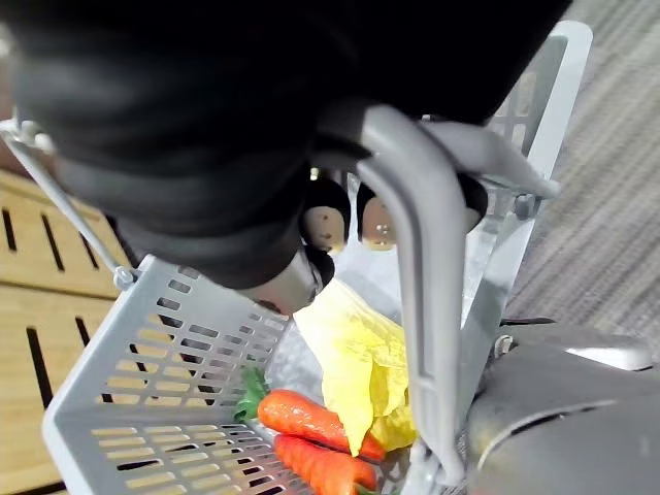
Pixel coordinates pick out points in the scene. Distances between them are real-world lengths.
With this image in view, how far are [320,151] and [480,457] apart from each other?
137 mm

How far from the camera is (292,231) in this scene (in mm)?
75

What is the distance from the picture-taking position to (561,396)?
124mm

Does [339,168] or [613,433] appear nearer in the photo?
[339,168]

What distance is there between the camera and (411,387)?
9.0 cm

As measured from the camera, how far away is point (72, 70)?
0.04 meters

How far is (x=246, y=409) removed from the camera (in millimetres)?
342

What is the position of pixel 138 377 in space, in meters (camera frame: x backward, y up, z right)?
(-0.269, -0.102, -0.159)

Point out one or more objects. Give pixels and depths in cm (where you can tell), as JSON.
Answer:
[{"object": "basket handle", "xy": [413, 259], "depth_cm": 6.5}, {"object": "crinkled yellow leafy cabbage", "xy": [361, 360]}]

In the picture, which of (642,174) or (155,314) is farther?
(642,174)

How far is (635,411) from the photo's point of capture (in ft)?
0.34

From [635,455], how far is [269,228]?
0.13 meters

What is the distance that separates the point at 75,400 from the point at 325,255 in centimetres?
25.7

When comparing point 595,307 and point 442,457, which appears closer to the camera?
point 442,457

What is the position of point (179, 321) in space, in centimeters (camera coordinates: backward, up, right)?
(-28.6, -5.7, -13.0)

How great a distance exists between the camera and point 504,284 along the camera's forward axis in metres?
0.15

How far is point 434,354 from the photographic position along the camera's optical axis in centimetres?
7.8

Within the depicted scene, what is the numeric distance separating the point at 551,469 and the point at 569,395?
0.03 m
